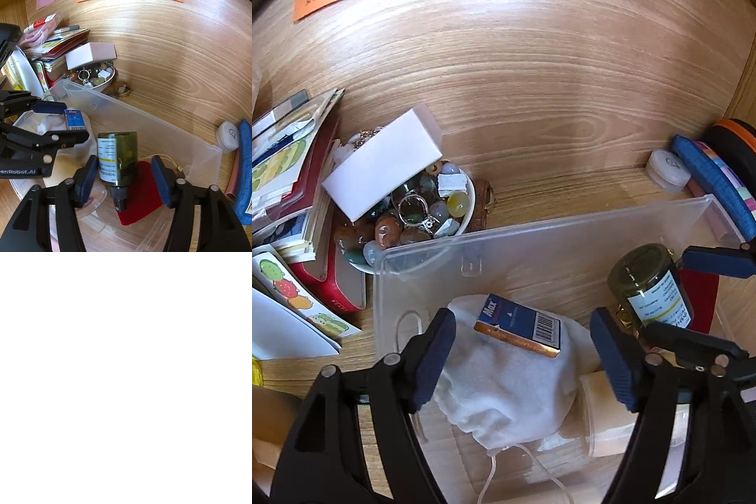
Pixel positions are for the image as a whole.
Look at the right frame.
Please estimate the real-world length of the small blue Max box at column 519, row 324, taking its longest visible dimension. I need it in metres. About 0.046 metres.
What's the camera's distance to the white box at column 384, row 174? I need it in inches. It's 4.4 inches away.
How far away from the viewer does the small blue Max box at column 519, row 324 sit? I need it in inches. Close to 4.8 inches.
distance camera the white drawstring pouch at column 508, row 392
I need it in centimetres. Roughly 9.7 centimetres.
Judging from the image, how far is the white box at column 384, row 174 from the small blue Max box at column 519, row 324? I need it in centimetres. That's roughly 11.1 centimetres.
